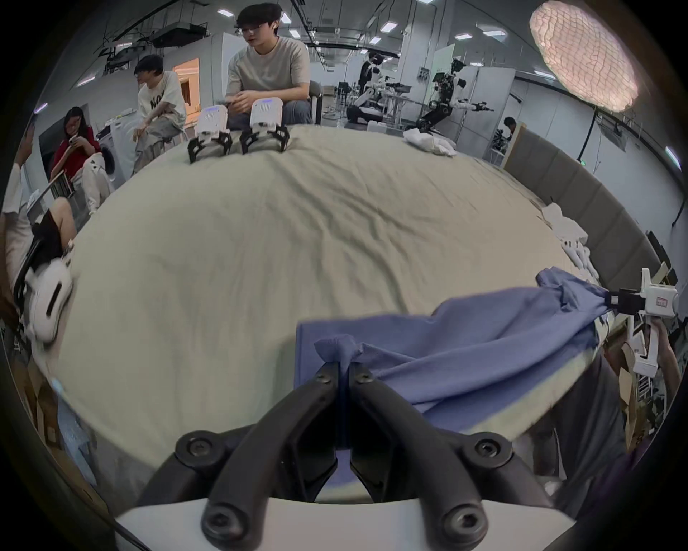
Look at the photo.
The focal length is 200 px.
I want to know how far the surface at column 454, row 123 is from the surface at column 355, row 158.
around 376.4 cm

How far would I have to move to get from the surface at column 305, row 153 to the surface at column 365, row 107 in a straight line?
around 379.7 cm

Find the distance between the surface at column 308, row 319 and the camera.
around 20.5 cm

